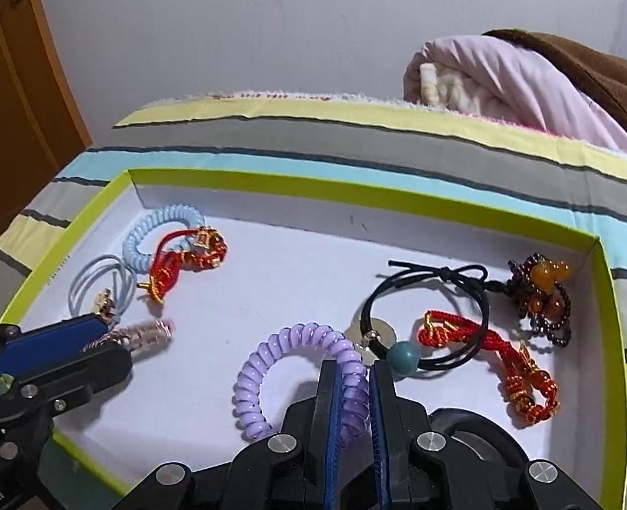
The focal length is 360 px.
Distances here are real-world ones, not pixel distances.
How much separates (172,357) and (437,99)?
1.677ft

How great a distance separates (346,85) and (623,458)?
1.283 metres

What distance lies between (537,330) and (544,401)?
1.20 inches

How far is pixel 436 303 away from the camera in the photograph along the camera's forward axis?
0.153 metres

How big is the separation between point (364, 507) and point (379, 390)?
41mm

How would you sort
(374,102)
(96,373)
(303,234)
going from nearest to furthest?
(96,373) < (303,234) < (374,102)

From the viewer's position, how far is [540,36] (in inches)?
16.30

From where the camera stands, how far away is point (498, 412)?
4.52 inches

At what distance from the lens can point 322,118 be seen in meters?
0.286

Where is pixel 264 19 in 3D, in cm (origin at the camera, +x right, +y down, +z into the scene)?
(-17.3, -74.9, 97.1)

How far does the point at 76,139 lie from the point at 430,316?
1.030 meters

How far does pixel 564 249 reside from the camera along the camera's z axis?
13.7 centimetres

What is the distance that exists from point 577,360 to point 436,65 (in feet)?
1.757

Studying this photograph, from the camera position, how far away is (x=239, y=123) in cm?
30.4

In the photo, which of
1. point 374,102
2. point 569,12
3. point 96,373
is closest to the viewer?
point 96,373

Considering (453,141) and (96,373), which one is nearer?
(96,373)

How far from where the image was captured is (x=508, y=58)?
395 mm

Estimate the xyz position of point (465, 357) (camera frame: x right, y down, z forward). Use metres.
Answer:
(0.058, 0.039, 0.126)

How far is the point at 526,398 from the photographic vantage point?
0.362 feet

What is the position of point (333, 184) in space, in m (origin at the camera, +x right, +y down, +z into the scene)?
(0.009, -0.034, 0.173)

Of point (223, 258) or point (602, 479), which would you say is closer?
point (602, 479)

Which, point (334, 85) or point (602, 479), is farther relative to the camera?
point (334, 85)

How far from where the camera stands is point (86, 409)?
138mm
